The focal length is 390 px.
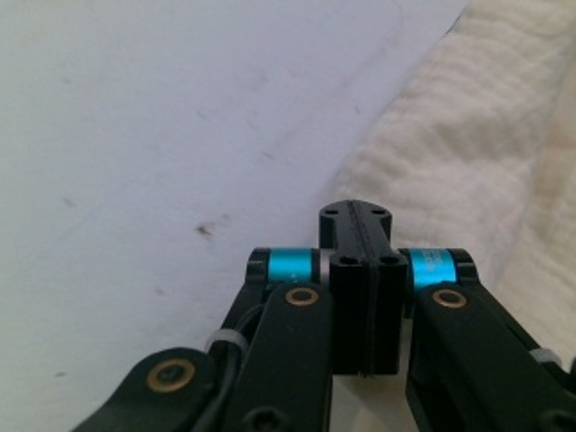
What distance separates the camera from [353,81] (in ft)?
0.610

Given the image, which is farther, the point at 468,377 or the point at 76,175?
the point at 76,175

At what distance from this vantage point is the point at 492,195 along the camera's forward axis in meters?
0.145

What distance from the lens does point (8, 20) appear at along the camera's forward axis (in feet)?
0.723

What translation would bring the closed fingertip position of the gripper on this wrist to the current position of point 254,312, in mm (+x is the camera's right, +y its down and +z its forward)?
(-24, 12, -35)

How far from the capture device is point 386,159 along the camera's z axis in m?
0.160

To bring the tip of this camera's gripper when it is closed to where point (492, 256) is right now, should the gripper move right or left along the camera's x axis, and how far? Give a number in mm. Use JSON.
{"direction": "right", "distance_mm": 51}

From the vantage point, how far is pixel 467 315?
6.7cm

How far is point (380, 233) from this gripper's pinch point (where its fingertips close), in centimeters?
2.2

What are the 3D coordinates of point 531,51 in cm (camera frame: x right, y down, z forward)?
(11.7, -7.9, 17.9)

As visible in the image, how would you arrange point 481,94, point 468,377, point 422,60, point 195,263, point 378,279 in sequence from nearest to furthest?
point 468,377 → point 378,279 → point 195,263 → point 481,94 → point 422,60

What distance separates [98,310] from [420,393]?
0.374 feet

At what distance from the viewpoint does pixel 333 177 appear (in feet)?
0.529

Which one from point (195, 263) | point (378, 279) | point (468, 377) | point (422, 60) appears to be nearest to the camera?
point (468, 377)

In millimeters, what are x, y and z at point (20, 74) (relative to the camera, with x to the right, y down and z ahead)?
(-131, -70, 200)

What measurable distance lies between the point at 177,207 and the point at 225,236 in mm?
24

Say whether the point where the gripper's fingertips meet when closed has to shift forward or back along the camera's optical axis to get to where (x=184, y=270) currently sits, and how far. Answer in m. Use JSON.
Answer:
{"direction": "forward", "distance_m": 0.034}

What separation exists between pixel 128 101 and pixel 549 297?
195mm

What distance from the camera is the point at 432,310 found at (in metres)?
0.069

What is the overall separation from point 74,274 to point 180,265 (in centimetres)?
3.9

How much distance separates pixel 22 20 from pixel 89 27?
0.127 ft

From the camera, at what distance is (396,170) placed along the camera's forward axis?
15.8 cm

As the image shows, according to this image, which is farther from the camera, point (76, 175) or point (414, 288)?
point (76, 175)

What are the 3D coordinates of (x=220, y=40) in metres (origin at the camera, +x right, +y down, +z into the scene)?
(-0.035, -0.091, 0.204)

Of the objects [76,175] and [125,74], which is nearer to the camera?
[76,175]

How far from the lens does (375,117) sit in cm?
17.4
